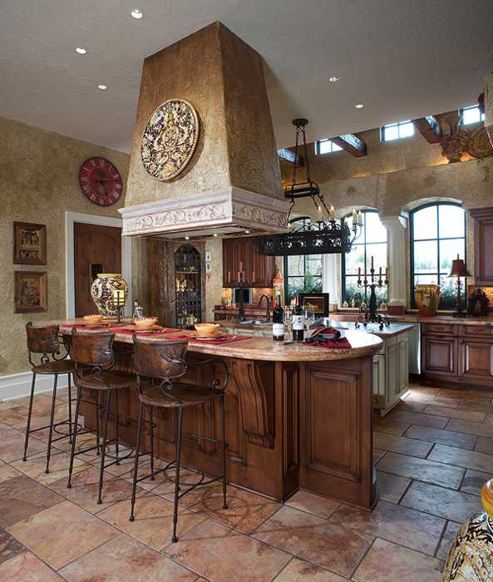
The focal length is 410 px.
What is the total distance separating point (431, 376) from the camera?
6070 mm

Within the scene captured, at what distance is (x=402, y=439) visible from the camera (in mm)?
3779

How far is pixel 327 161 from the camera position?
7742mm

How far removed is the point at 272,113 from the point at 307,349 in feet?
11.4

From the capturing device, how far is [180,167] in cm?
342

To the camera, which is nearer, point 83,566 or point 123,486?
point 83,566

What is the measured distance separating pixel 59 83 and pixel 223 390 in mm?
3614

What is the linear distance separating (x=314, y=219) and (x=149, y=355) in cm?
593

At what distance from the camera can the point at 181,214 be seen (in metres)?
3.40

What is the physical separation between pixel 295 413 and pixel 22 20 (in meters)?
3.60

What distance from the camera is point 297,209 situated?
789cm

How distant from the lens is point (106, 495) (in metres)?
2.75

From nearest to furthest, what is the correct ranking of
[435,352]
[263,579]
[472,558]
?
[472,558], [263,579], [435,352]

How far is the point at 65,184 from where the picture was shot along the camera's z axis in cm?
570

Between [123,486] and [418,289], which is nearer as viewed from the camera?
[123,486]

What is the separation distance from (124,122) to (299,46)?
2618 mm

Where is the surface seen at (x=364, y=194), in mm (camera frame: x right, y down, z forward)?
(2043, -1661, 7125)

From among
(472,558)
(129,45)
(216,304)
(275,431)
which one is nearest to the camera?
(472,558)

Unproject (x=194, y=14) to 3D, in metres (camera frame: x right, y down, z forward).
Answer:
(-0.40, -2.12, 3.16)

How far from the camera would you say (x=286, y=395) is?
2686mm

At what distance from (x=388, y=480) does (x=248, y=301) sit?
19.5ft

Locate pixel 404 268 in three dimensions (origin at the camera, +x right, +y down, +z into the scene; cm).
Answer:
(263, -37, 685)
